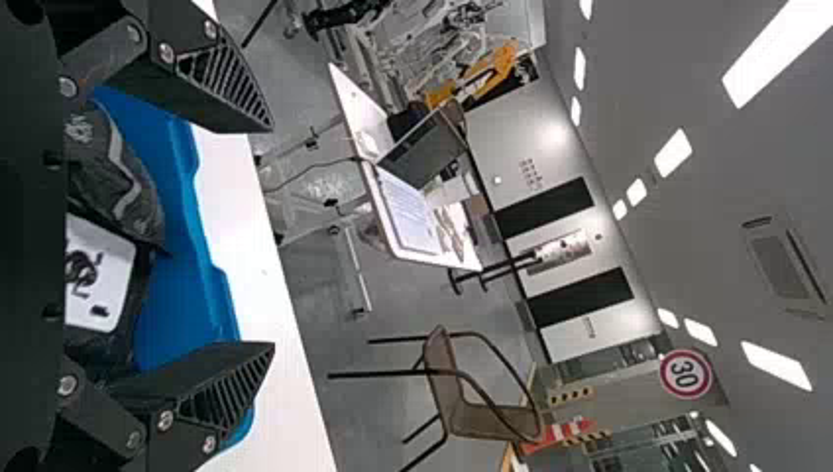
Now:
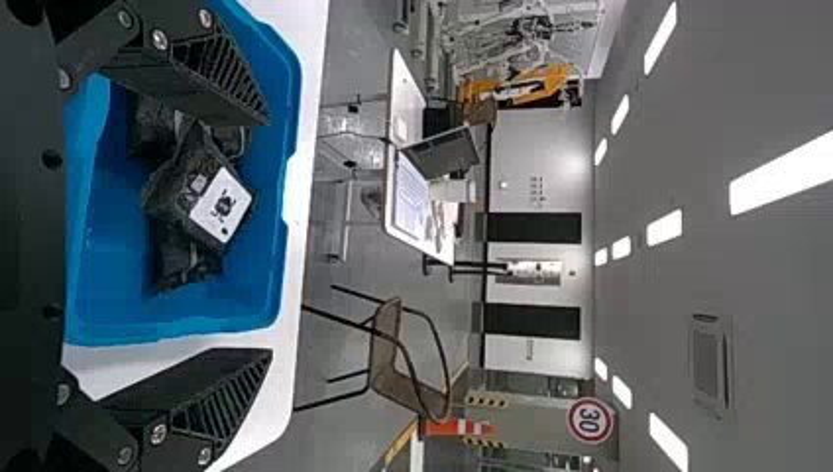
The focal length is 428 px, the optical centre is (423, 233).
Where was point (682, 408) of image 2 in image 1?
[774, 323]
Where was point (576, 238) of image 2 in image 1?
[588, 202]
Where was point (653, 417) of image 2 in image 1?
[746, 345]
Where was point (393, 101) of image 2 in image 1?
[349, 117]
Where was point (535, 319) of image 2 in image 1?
[582, 295]
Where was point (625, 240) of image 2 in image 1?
[637, 183]
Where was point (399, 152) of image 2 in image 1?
[376, 167]
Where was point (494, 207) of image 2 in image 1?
[497, 205]
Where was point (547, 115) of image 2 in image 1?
[511, 98]
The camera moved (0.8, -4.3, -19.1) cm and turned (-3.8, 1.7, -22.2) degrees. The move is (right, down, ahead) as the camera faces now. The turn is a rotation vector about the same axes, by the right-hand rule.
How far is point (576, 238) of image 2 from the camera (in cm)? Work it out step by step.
Match in image 1: (588, 202)
Lens distortion: small
Corrected for the turn = (588, 202) rotated by (3.8, -1.7, 22.2) degrees = (579, 236)
Parallax in x = 579 - 576 = 3 px, too small to triangulate
Estimated depth: about 864.7 cm
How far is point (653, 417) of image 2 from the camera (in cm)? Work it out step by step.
Match in image 1: (746, 345)
Lens distortion: small
Corrected for the turn = (746, 345) rotated by (3.8, -1.7, 22.2) degrees = (662, 420)
Parallax in x = 662 - 653 = 9 px, too small to triangulate
Estimated depth: about 524.6 cm
